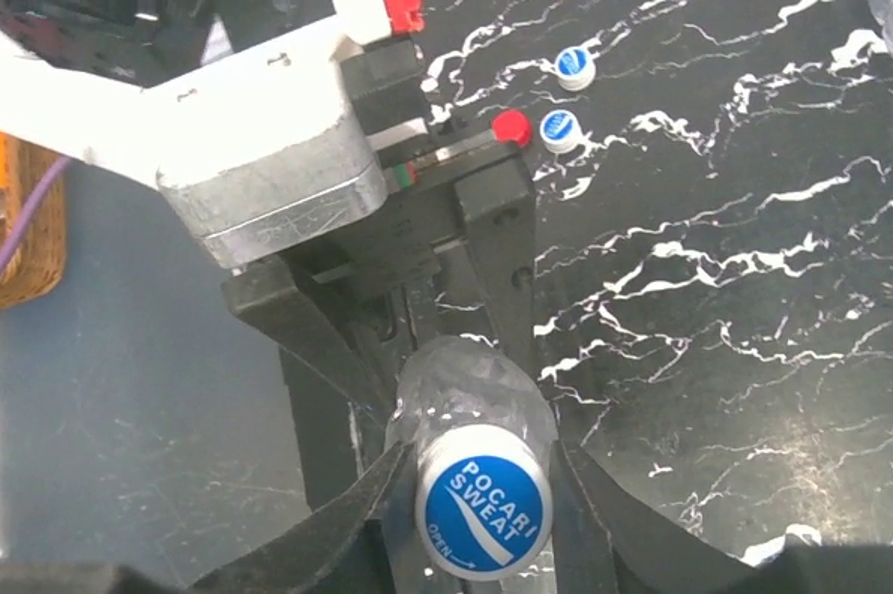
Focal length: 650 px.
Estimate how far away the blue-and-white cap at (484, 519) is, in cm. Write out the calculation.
True size ≈ 3.2 cm
Edges: (484, 423), (484, 579)
Size in pixels = 579 − 423 = 156 px
Depth = focal length × true size ÷ size in pixels = 650 × 3.2 ÷ 156 = 13.3 cm
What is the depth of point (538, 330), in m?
0.499
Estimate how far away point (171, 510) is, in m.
0.580
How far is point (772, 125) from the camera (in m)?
0.469
